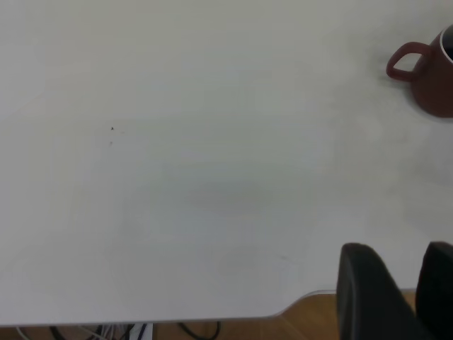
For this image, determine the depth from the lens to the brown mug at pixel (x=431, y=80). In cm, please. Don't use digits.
Fifty-two centimetres.
